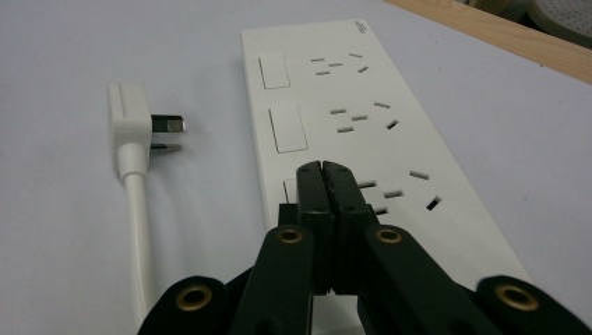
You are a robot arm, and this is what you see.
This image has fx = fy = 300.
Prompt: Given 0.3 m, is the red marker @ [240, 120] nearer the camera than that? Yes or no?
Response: I can't tell, because I don't see any red marker.

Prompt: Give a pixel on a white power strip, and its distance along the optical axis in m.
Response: [349, 140], 0.138 m

